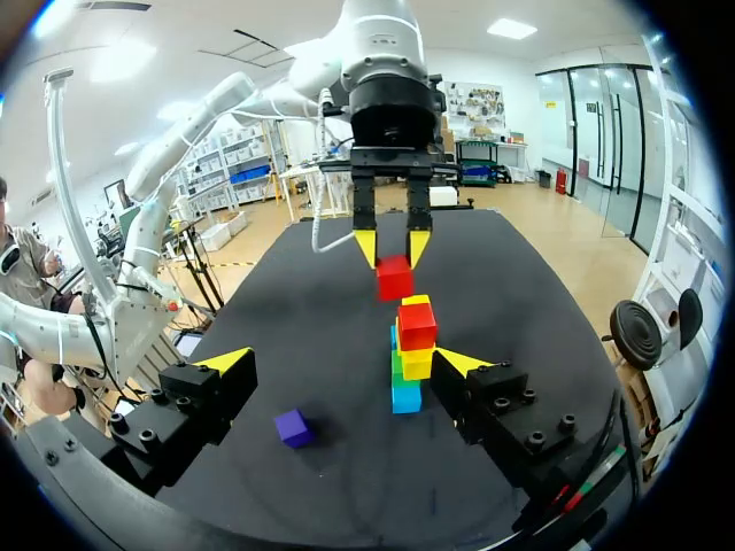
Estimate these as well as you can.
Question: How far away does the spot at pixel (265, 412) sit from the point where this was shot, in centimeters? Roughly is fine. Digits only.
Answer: 25

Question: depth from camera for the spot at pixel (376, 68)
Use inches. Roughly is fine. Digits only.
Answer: 7

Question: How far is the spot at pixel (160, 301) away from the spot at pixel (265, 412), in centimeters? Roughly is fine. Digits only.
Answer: 49

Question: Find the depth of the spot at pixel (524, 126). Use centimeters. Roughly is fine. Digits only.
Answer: 316

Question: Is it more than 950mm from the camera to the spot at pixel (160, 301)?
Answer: no

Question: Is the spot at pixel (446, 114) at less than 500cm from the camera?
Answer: yes

